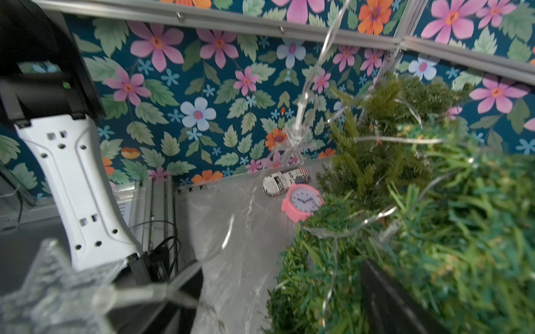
(1) I need to center on the pink clock located at (303,201). Shift left or right?
Solution: right
(2) What's the along-axis gap between the gripper tips and the pink clock located at (303,201)?
Solution: 37.0 cm
